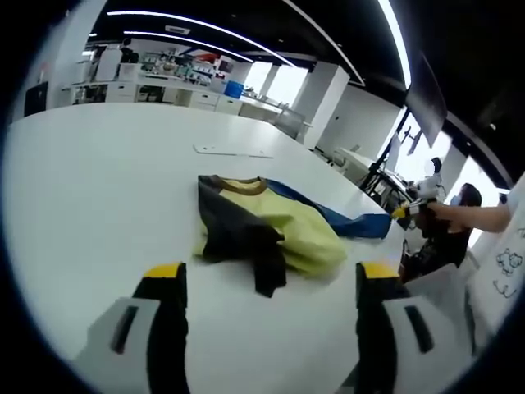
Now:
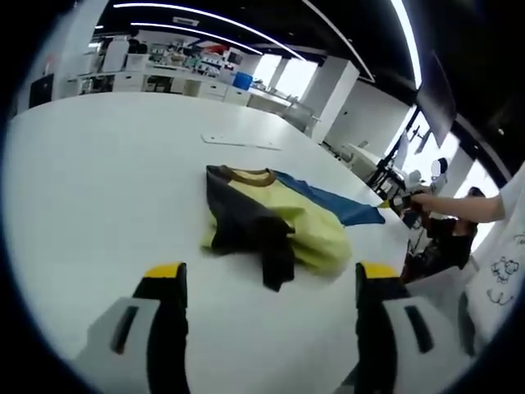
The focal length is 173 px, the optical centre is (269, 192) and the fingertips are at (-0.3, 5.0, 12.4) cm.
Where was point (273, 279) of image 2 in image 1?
[266, 285]
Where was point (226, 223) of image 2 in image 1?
[218, 232]
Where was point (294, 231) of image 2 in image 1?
[284, 238]
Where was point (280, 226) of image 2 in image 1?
[271, 233]
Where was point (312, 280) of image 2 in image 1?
[304, 285]
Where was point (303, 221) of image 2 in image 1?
[293, 228]
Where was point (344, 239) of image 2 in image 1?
[335, 244]
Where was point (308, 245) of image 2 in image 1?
[297, 252]
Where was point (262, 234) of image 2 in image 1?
[252, 242]
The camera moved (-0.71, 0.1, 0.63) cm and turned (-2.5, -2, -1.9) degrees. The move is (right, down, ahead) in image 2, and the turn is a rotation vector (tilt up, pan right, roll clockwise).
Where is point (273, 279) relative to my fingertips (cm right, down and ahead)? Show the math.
In image 1: (266, 285)
Lens distortion: small
With the camera's turn undone = (266, 285) rotated by (2.5, 2, 1.9) degrees = (269, 275)
Disparity in x = 269 - 273 = -4 px, too small to triangulate
Estimated depth ≈ 21.2 cm
Right of the camera ≈ 0.6 cm
Down from the camera ≈ 11.6 cm
From the fingertips = (right, down, depth) - fingertips = (0.6, 11.6, 21.2) - (-0.3, 5.0, 12.4) = (0.9, 6.6, 8.8) cm
If I closed now, would that point be between the fingertips? no
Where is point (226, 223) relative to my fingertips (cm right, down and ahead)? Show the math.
In image 1: (218, 232)
Lens distortion: small
With the camera's turn undone = (218, 232) rotated by (2.5, 2, 1.9) degrees = (224, 222)
Disparity in x = 224 - 226 = -2 px, too small to triangulate
Estimated depth ≈ 21.4 cm
Right of the camera ≈ -5.5 cm
Down from the camera ≈ 4.0 cm
From the fingertips = (right, down, depth) - fingertips = (-5.5, 4.0, 21.4) - (-0.3, 5.0, 12.4) = (-5.2, -1.0, 9.0) cm
If I closed now, would that point be between the fingertips? no
